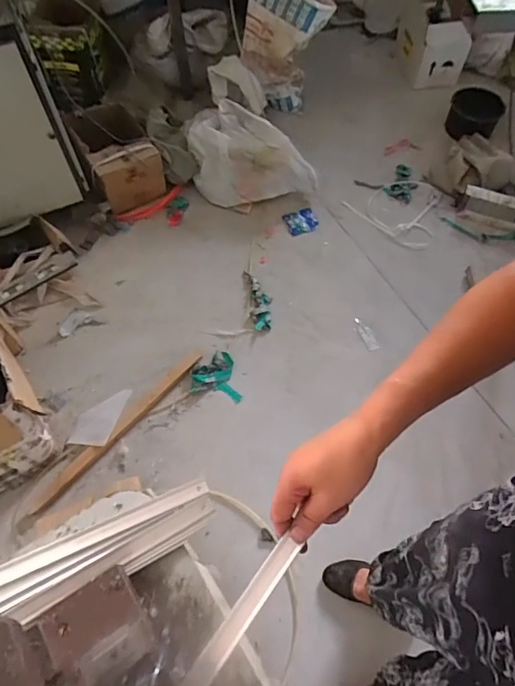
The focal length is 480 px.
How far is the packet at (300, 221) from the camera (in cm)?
189.4
